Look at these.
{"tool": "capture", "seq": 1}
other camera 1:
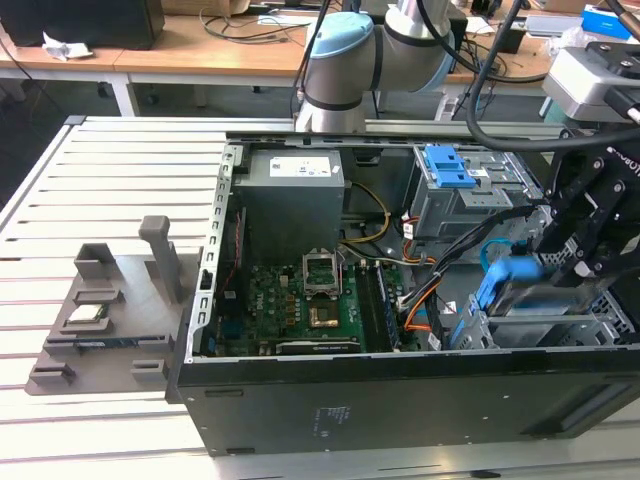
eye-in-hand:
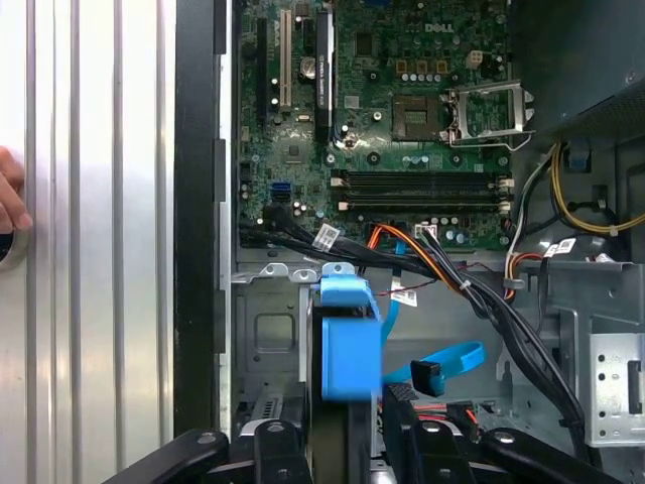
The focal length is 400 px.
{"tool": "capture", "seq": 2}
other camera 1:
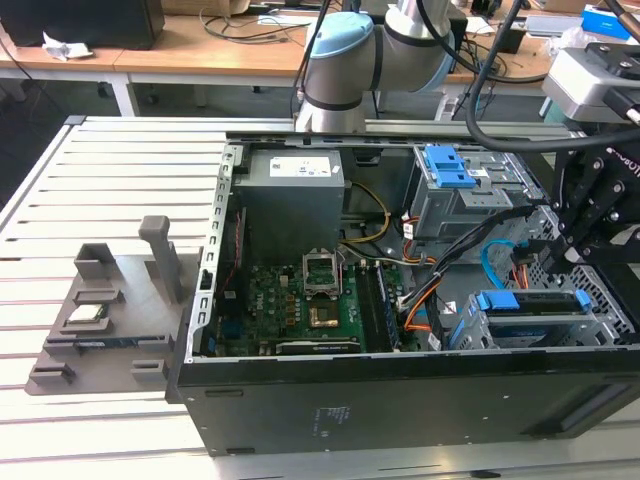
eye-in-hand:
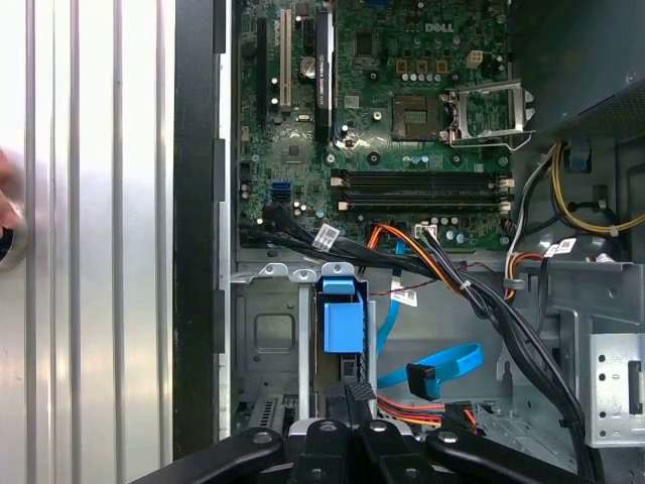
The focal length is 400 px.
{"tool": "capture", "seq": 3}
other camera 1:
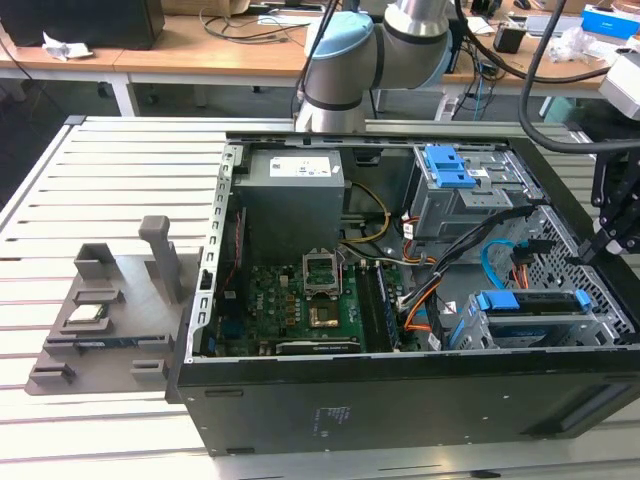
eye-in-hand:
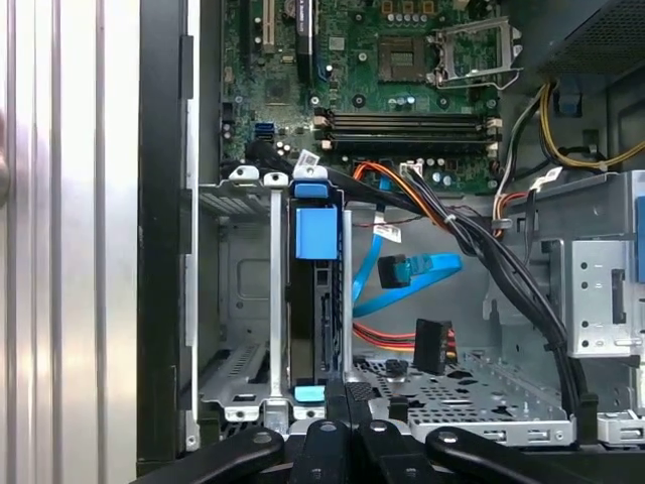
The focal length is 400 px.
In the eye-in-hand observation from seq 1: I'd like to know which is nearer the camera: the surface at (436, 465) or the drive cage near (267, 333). The surface at (436, 465).
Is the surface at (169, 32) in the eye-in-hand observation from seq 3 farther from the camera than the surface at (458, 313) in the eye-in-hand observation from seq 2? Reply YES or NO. NO.
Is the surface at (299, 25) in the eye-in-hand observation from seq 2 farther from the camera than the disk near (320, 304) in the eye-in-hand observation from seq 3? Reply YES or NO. YES.
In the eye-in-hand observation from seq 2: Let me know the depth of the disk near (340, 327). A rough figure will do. 213 millimetres.
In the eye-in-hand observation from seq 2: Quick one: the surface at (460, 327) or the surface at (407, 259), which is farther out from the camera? The surface at (460, 327).
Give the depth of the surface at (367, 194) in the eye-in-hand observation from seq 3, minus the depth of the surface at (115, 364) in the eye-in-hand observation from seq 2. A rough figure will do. -75 millimetres.
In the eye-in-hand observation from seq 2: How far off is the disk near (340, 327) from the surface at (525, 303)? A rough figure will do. 192 millimetres.
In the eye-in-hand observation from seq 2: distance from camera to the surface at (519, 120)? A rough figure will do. 336 millimetres.
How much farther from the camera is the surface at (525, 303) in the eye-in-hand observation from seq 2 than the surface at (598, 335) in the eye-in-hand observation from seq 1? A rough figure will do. 111 millimetres.
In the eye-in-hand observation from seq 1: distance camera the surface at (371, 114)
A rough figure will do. 359 millimetres.
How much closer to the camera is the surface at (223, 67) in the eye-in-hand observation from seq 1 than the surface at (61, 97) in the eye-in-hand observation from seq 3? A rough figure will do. 159 millimetres.
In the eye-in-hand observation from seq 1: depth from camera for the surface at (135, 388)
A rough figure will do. 365 millimetres.
